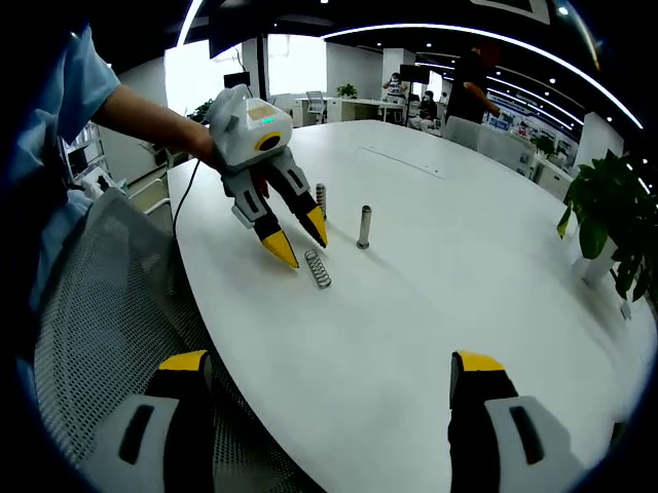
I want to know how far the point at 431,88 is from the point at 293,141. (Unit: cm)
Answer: About 601.5cm apart.
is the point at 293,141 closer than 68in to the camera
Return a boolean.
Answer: true
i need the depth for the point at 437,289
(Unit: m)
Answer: 0.233m, roughly.
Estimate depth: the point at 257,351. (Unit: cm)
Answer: That's 17.9cm.
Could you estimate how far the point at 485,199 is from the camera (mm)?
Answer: That's 416mm.
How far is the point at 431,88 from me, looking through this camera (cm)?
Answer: 413.6cm from the camera.
